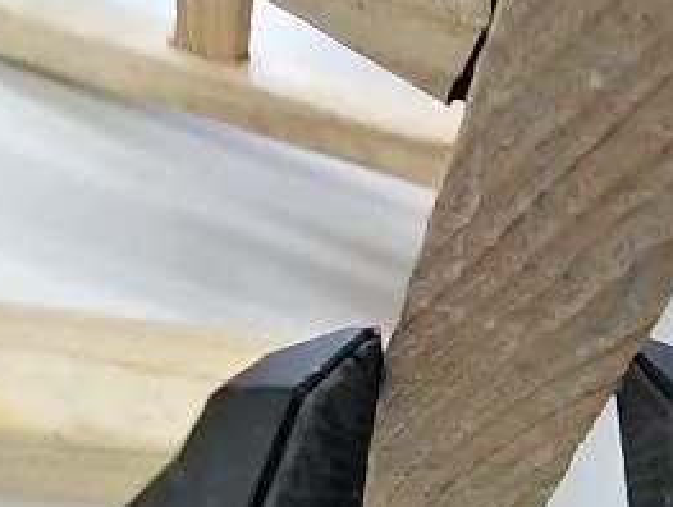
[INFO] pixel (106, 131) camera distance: 0.315 m
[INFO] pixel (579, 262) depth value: 0.076 m
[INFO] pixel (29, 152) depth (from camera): 0.298 m
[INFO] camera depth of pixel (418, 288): 0.085 m
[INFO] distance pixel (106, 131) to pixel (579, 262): 0.265 m
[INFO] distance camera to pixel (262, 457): 0.069 m
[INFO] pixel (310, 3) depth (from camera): 0.110 m
